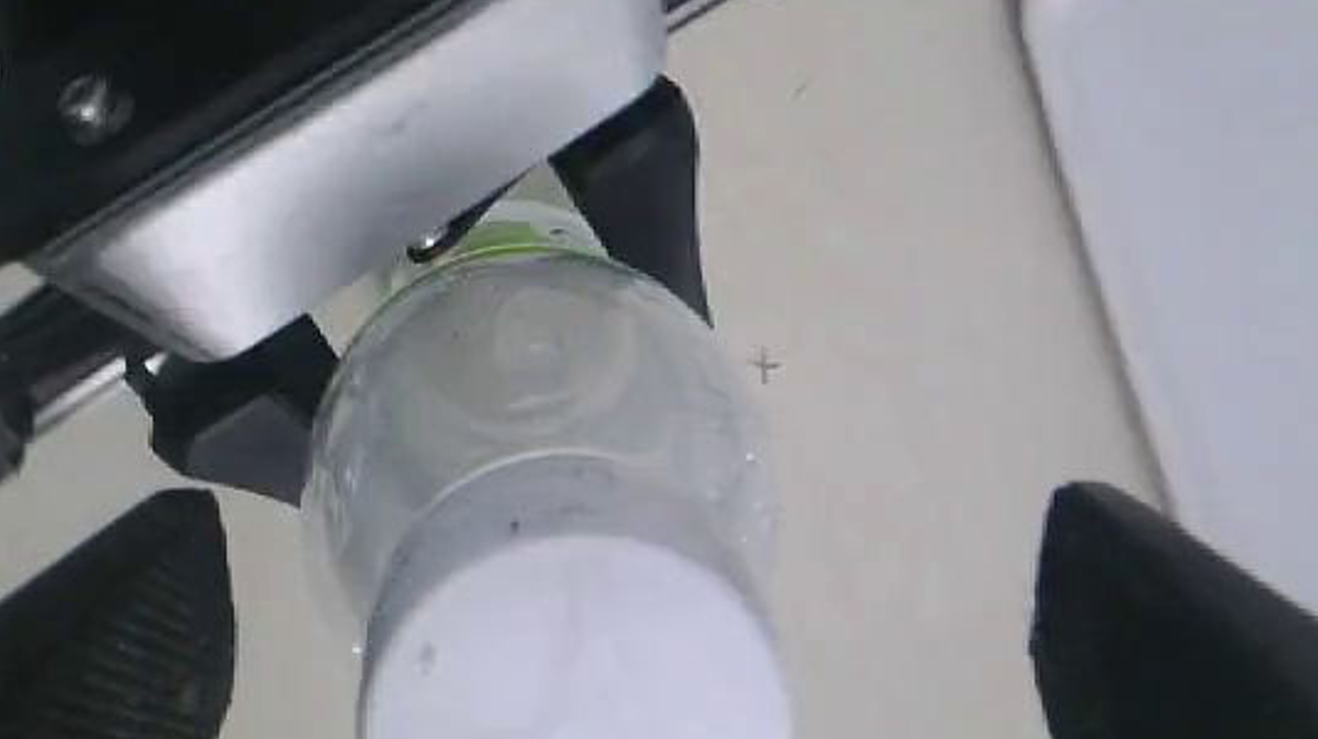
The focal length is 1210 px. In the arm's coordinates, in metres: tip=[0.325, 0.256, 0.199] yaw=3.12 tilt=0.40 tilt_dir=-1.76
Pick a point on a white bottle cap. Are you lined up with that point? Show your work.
White bottle cap: at (575, 710)
Where the gripper would land: (641, 579)
Gap right in the image: about -0.007 m
Gap up in the image: about -0.009 m
Image right, in the arm's axes = (cos(yaw), sin(yaw)) = (cos(3.12), sin(3.12)) = (-1.000, 0.022)
Image up, in the arm's axes = (-sin(yaw), cos(yaw)) = (-0.022, -1.000)
Move = gap right * image right + gap up * image up = -0.007 * (-1.000, 0.022) + (-0.009) * (-0.022, -1.000) = (0.007, 0.009) m
New position = tip + move = (0.325, 0.256) + (0.007, 0.009) = (0.332, 0.265) m
Length of the move = sqrt(0.007^2 + 0.009^2) = 0.011 m
Lined up (within 0.02 m)? 0.011 < 0.02, so yes
